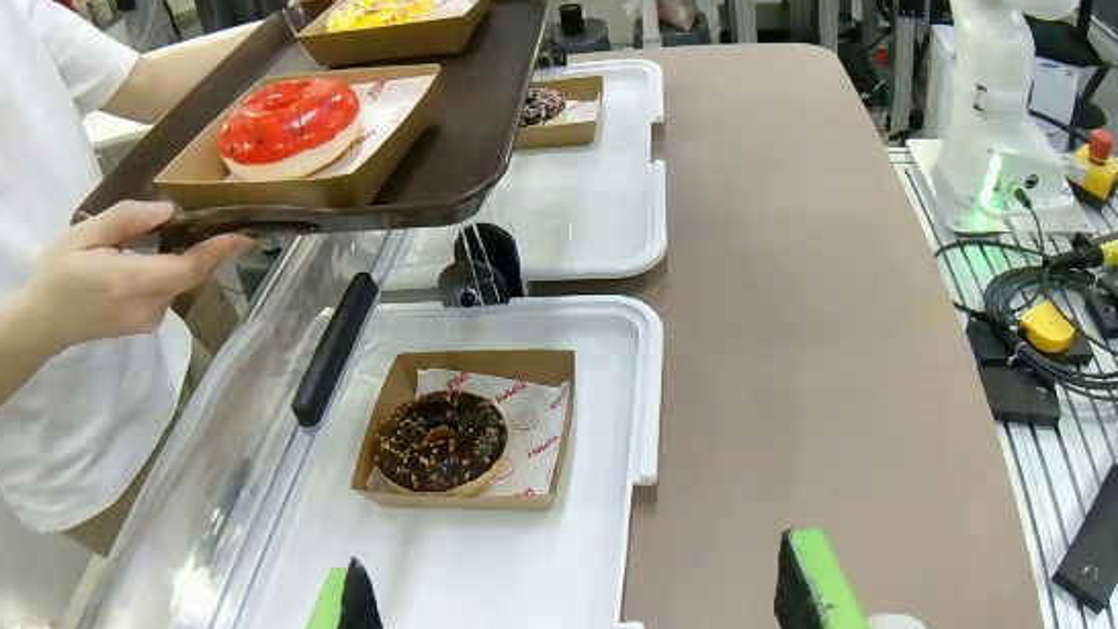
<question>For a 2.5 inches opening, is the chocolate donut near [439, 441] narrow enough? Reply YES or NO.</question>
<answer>NO</answer>
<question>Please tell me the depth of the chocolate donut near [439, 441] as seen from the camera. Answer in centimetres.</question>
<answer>51</answer>
